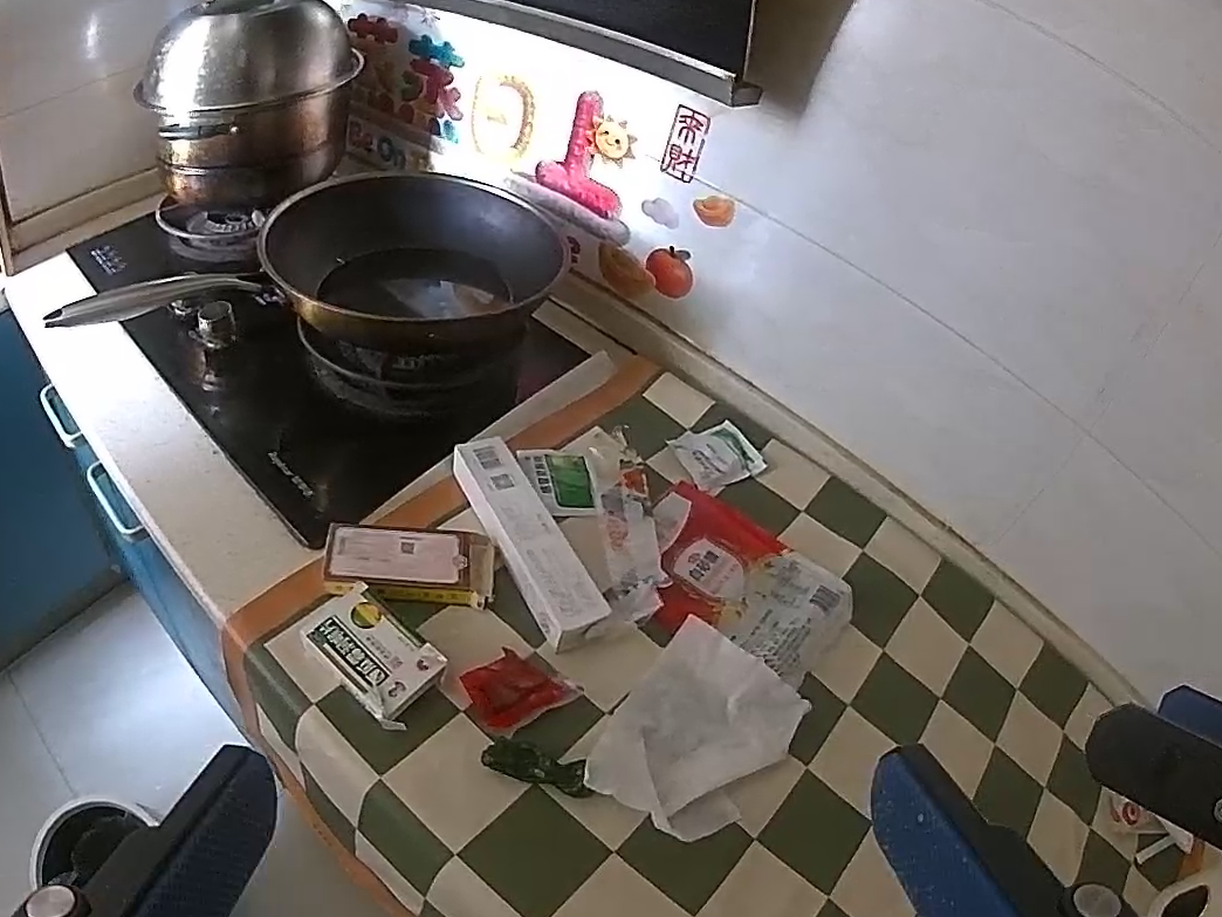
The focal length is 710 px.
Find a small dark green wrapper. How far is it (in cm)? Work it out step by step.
Position in the image: (533, 768)
Endpoints: (484, 749), (585, 783)
Span in pixels = sqrt((585 - 484)^2 + (783 - 749)^2) = 107 px
Actual span: about 8.2 cm
Depth = focal length * actual span / span in pixels = 710 * 8.2 / 107 = 54.4 cm
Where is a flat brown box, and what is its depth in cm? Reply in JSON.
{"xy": [410, 563], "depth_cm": 60.7}
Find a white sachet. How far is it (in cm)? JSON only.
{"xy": [720, 454], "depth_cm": 78.0}
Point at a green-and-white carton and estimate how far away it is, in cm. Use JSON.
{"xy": [375, 651], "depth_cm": 54.6}
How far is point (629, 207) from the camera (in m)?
0.769
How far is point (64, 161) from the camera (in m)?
0.740
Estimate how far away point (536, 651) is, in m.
0.596
